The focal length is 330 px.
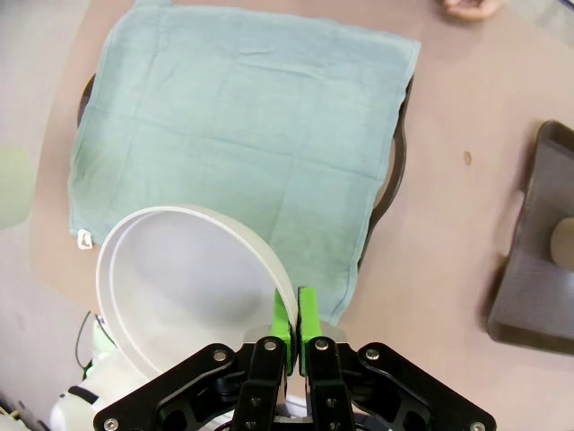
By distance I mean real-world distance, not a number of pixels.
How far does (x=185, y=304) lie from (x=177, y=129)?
0.887 feet

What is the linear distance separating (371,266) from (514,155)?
230 mm

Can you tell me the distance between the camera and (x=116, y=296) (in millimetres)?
164

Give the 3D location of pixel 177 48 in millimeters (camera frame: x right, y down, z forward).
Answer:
(-147, -225, 362)

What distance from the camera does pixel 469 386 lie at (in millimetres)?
367

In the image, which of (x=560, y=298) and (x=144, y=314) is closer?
(x=144, y=314)

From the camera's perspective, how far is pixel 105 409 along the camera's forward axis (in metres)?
0.07

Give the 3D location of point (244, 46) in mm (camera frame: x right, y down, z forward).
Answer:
(-56, -211, 349)

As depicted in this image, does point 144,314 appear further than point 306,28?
No

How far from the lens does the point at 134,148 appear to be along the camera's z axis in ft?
1.26

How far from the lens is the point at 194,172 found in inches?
14.85

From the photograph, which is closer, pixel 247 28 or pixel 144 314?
pixel 144 314

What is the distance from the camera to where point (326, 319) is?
37.8 centimetres

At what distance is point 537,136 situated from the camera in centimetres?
30.3

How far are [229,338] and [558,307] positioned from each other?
0.45 metres

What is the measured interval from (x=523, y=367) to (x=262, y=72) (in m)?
0.54

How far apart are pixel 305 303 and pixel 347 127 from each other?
0.26 m

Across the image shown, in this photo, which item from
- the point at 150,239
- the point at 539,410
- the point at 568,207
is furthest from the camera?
the point at 539,410

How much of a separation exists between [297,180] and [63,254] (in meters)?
0.39

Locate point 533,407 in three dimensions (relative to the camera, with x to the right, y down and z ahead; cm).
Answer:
(39.0, 29.7, 35.6)

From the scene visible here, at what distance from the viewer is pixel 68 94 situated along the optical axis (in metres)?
0.40

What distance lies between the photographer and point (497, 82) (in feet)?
1.07

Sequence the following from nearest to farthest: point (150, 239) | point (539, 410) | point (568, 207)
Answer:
point (150, 239), point (568, 207), point (539, 410)
